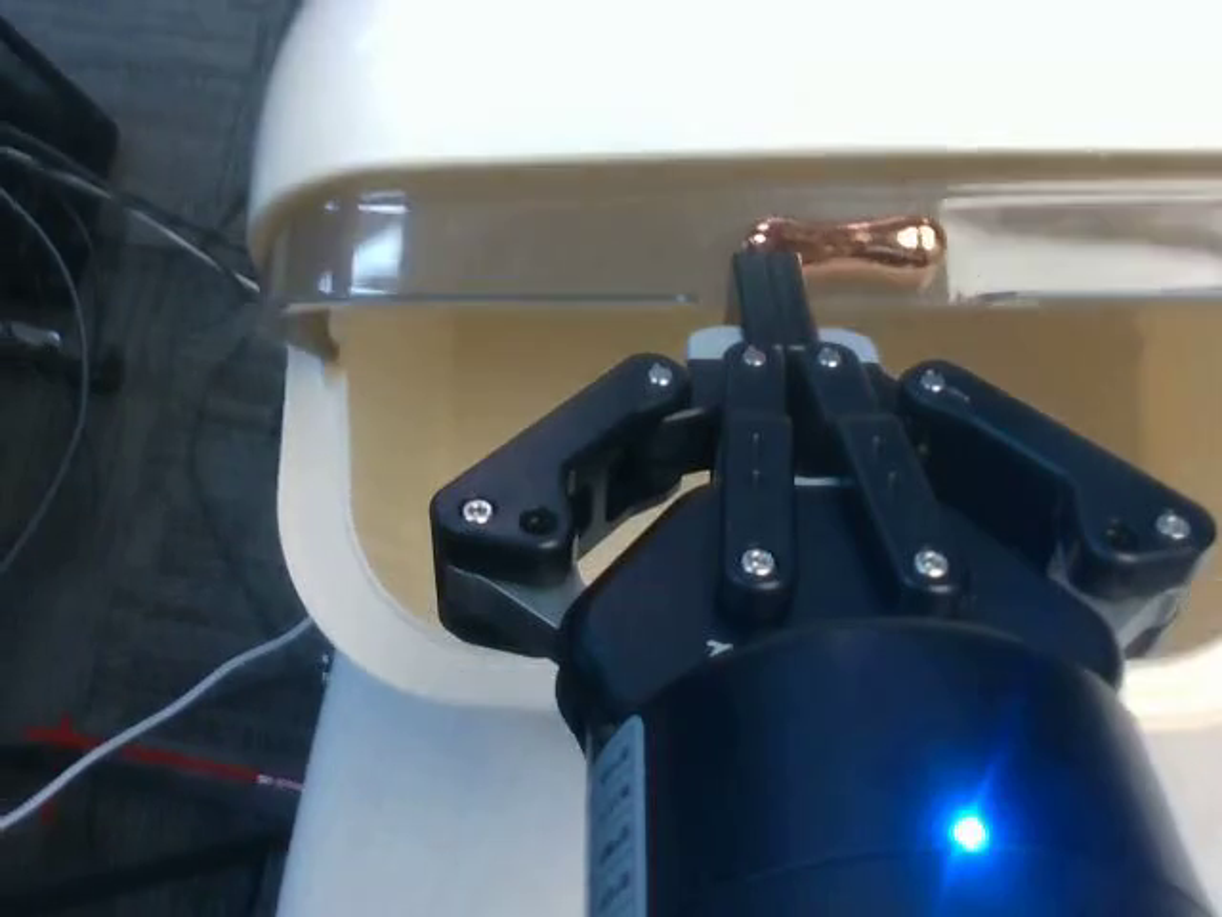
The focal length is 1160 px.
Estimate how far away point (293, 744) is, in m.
1.32
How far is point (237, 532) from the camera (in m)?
1.37
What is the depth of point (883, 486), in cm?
15.5
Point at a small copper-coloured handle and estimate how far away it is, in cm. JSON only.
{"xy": [892, 249], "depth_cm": 26.7}
